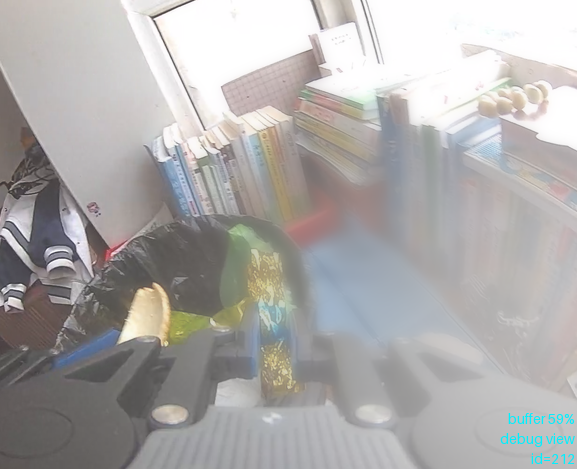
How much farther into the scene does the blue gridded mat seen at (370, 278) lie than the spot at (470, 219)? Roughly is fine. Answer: Approx. 0.17 m
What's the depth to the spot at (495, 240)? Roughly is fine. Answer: Approx. 0.36 m
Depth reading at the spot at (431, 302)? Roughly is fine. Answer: Approx. 0.48 m
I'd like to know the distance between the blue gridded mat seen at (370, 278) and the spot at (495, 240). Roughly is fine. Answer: Approx. 0.23 m
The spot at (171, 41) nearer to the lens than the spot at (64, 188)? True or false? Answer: True
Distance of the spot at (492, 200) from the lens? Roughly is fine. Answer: Approx. 0.35 m
